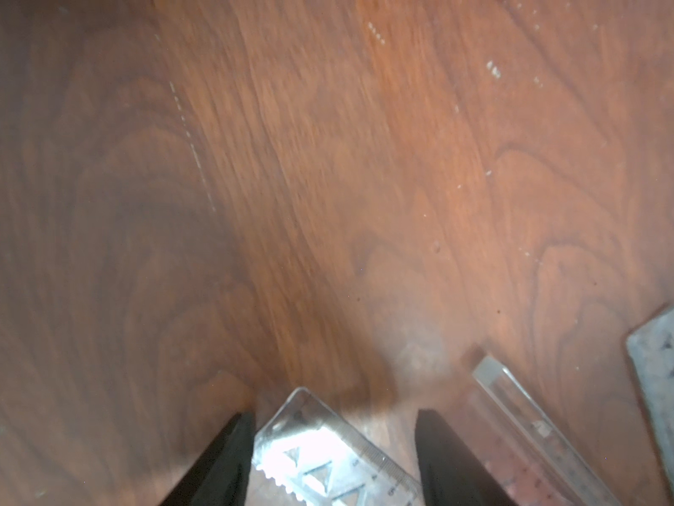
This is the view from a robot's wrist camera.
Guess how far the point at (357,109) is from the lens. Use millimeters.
91 mm
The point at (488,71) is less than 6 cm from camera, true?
no
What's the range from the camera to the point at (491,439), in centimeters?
11.2 cm
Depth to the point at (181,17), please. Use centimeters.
8.0 cm
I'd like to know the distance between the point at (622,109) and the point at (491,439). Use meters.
0.129 m
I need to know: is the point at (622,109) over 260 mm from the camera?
no
